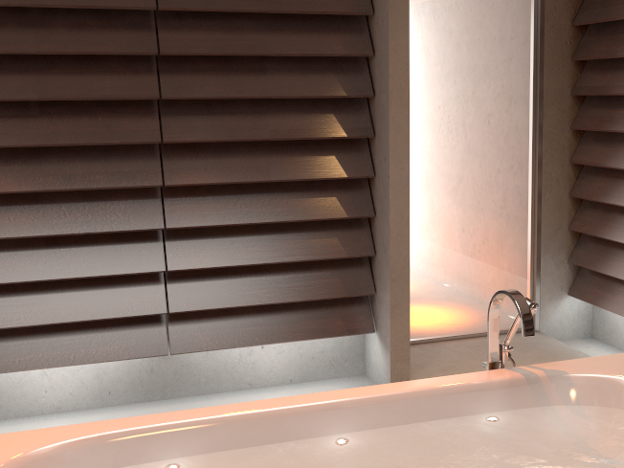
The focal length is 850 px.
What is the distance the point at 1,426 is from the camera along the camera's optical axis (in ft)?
12.5

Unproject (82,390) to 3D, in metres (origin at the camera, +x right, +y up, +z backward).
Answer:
(-1.03, -0.71, -3.95)

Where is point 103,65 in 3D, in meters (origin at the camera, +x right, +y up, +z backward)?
(-0.89, 0.72, -3.66)

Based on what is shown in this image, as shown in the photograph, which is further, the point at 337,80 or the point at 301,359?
the point at 301,359

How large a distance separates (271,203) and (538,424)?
1.88m

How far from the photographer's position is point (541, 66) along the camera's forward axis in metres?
4.53

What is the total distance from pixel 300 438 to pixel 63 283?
181 centimetres

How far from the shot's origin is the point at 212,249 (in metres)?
3.88

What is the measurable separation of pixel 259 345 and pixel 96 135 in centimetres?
127

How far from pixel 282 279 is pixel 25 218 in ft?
3.80

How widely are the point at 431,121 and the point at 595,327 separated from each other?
5.16 feet

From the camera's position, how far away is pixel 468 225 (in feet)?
15.0

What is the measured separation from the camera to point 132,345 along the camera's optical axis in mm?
3827

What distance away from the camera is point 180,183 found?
375 cm

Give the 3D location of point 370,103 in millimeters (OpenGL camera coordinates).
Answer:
(280, 620, -4009)

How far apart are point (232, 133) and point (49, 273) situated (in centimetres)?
98

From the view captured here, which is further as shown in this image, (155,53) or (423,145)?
(423,145)

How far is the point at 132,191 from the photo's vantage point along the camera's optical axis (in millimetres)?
3783

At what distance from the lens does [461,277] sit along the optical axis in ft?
15.1

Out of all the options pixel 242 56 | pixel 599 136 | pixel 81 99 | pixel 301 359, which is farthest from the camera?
pixel 599 136

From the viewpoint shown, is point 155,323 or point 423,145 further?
point 423,145

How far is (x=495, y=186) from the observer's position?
15.1ft

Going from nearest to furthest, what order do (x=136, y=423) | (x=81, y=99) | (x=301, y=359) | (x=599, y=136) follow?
(x=136, y=423), (x=81, y=99), (x=301, y=359), (x=599, y=136)
